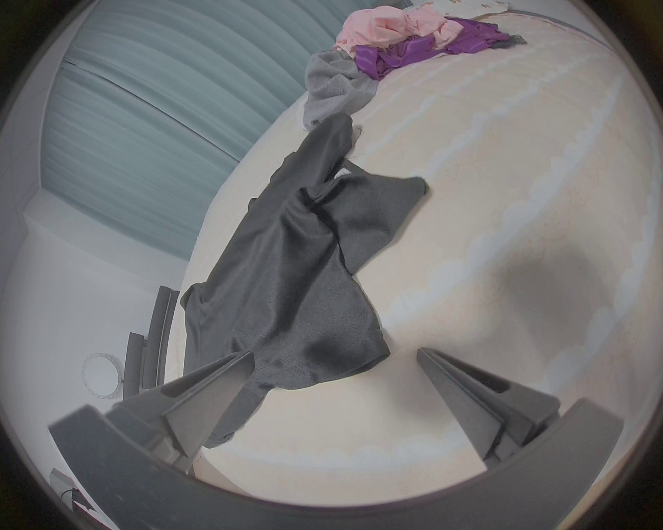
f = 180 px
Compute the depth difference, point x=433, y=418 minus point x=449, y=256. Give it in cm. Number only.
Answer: -2.6
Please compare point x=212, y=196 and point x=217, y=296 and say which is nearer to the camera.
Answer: point x=217, y=296
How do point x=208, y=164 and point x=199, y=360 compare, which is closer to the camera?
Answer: point x=199, y=360
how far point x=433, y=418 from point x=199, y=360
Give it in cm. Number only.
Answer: 38.3
